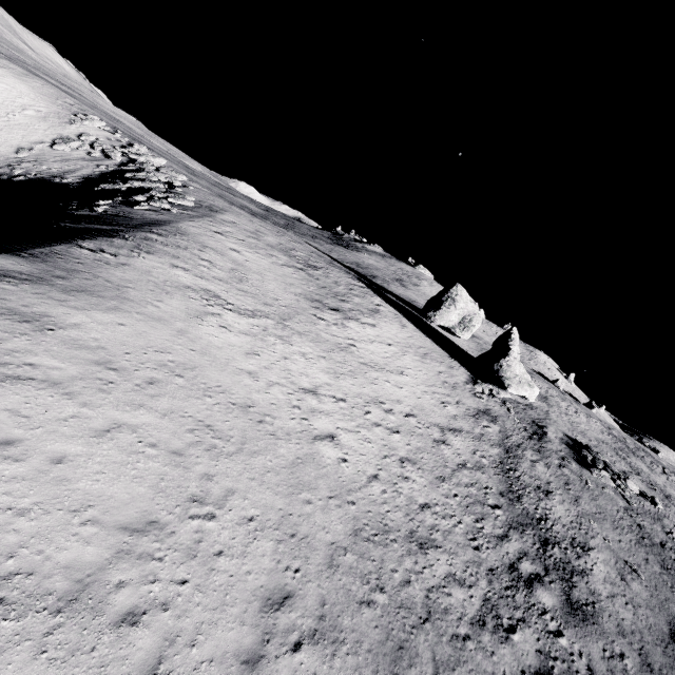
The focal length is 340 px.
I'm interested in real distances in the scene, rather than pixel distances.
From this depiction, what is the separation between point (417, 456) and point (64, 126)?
58.4 meters

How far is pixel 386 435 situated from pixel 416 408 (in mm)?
5289

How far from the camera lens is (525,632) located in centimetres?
1332

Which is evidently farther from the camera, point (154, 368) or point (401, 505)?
point (401, 505)

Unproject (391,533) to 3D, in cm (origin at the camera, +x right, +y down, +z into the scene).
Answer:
(226, 813, 1402)

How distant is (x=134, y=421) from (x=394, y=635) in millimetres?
10568

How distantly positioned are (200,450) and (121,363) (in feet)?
14.4

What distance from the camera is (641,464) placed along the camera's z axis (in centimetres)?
3650

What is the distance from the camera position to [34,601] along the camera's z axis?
21.0 ft

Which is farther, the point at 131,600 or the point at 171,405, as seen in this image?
the point at 171,405

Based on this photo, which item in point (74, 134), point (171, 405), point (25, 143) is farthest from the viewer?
point (74, 134)

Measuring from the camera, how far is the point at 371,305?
38125mm

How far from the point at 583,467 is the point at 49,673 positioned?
34.2m

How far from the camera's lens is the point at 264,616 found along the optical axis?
345 inches

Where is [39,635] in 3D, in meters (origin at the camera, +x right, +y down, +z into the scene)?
(-5.39, 5.39, 6.10)

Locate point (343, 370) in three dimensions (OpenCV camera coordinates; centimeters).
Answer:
(39, 225, 2281)

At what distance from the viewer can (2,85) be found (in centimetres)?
4488

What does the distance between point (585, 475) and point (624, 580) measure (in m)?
9.60

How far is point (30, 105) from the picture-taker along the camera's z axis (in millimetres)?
44531

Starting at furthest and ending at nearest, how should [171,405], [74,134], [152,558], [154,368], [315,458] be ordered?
[74,134]
[315,458]
[154,368]
[171,405]
[152,558]

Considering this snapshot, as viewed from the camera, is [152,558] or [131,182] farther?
[131,182]

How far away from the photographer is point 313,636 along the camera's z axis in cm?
905

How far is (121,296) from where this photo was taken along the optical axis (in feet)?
49.5
